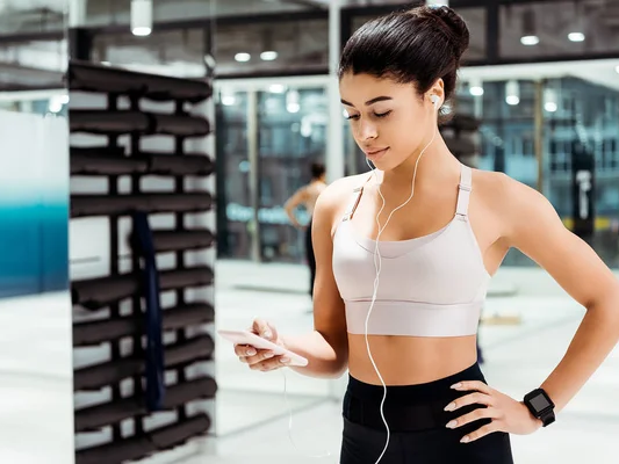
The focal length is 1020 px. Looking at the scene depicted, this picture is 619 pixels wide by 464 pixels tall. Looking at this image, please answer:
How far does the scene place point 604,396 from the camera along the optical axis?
6.85 meters

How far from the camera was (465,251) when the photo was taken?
1765mm

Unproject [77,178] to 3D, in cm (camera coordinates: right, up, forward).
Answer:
(-104, 24, 458)

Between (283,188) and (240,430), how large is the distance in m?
1.63

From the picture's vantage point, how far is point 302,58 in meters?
6.69

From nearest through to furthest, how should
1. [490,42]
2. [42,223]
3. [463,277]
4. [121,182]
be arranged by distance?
[463,277] → [42,223] → [121,182] → [490,42]

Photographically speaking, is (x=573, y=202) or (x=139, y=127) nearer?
(x=139, y=127)

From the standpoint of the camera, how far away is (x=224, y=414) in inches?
239

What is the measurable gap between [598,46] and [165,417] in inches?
138

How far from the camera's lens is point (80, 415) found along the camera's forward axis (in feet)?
15.2

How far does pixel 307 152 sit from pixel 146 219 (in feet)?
6.91

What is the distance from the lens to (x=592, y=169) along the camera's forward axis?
24.4 feet

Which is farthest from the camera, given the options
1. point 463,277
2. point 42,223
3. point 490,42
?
point 490,42

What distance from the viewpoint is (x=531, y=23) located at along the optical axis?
6.51 meters

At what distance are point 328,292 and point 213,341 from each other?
3714mm

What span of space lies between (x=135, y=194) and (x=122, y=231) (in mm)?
196

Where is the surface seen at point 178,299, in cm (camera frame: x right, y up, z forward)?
(-70, -36, 547)

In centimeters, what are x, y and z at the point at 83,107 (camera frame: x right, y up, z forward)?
(-102, 56, 461)

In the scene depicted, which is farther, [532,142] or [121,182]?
[532,142]

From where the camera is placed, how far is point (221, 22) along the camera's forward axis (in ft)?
19.5

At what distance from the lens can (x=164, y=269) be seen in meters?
5.32

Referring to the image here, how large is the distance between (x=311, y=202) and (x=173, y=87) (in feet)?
5.51
